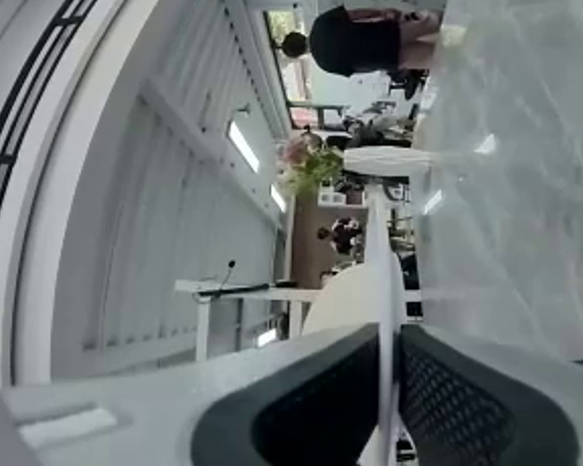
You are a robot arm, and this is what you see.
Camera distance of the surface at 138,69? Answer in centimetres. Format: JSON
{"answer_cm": 189}
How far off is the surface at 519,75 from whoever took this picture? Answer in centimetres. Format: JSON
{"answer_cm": 25}
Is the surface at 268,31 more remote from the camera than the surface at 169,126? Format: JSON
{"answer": true}
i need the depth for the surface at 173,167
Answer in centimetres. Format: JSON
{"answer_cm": 301}
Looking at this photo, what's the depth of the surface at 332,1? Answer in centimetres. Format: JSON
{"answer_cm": 261}
